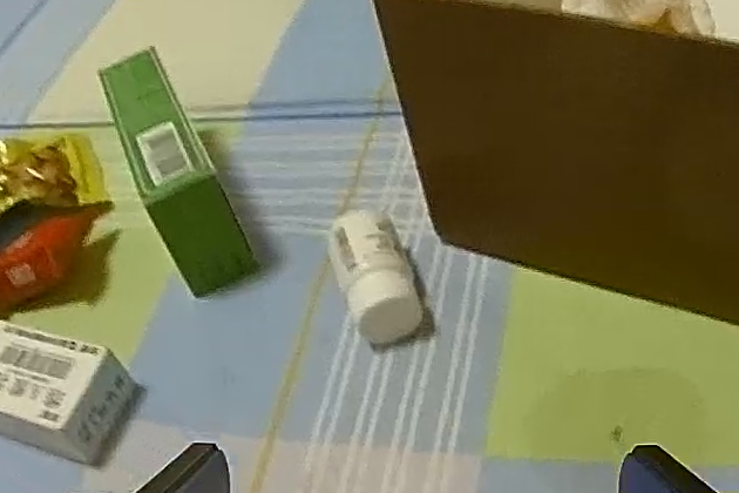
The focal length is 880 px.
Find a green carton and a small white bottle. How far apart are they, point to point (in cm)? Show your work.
Green carton: pixel (169, 162), depth ≈ 32.9 cm
Small white bottle: pixel (365, 251), depth ≈ 31.8 cm
Offset across the image ≈ 8.4 cm
Depth offset = 32.9 - 31.8 = 1.1 cm
Distance = √(offset across the image² + depth offset²) = √(8.4² + 1.1²) = 8.5 cm
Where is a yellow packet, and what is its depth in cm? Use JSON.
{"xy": [52, 173], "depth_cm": 41.0}
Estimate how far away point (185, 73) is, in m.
0.47
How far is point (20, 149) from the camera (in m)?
0.43
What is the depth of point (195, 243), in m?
0.34
